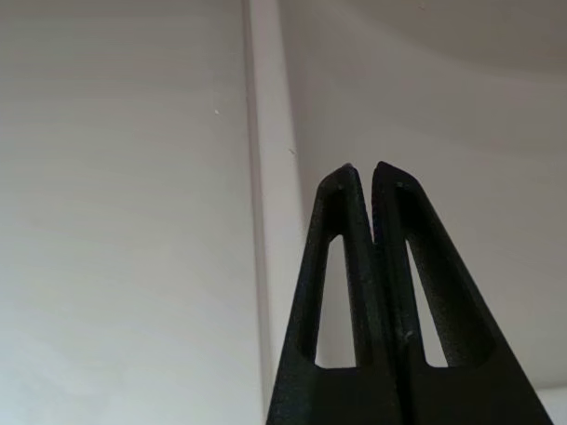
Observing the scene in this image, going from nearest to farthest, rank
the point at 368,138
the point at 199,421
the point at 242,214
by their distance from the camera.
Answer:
the point at 199,421 < the point at 242,214 < the point at 368,138

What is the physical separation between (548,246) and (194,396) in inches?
8.11

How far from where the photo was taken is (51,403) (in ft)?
0.755

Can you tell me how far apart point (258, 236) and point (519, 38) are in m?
0.272

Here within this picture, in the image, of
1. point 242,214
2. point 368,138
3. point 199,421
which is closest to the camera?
point 199,421

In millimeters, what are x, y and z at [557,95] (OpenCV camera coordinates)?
(188, -81, 405)

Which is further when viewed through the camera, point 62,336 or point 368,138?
point 368,138

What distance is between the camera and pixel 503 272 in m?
0.307

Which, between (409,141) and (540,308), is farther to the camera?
(409,141)

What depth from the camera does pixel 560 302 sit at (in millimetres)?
297

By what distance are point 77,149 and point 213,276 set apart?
10.7cm

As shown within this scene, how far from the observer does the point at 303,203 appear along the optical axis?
0.229m

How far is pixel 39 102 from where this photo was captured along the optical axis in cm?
33.5

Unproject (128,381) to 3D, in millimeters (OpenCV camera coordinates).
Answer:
(-59, 65, 234)

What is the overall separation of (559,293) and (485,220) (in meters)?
0.055

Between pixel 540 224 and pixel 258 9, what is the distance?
0.193 m

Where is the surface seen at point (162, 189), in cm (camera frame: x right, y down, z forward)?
(-5.8, -1.1, 29.4)

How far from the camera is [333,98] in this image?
1.123 feet

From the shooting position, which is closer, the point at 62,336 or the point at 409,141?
the point at 62,336

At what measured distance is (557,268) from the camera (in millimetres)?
311

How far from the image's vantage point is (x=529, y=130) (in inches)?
15.06

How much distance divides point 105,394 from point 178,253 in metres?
0.068

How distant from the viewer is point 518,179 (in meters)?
0.353
